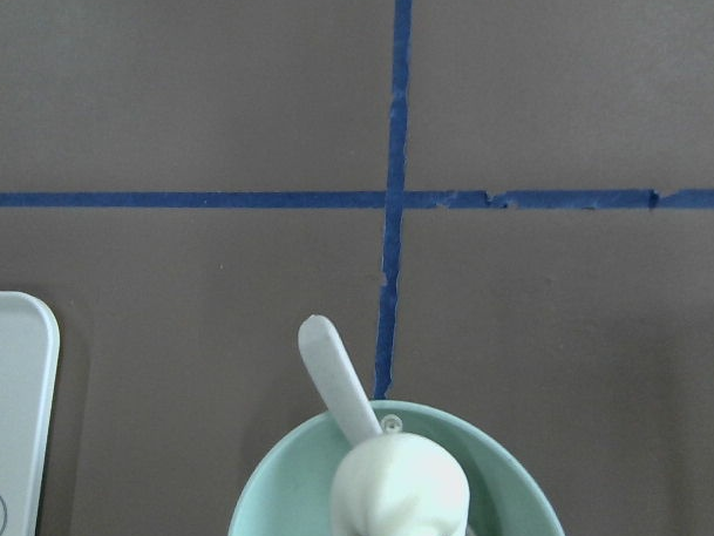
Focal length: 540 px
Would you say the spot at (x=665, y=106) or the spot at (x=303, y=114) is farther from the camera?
spot at (x=303, y=114)

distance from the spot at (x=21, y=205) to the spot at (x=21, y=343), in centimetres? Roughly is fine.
9

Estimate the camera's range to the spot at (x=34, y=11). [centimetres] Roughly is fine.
39

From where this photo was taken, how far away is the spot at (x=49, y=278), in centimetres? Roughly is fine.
34

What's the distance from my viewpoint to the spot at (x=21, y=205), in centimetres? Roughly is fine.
36

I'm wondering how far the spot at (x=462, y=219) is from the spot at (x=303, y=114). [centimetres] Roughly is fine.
11

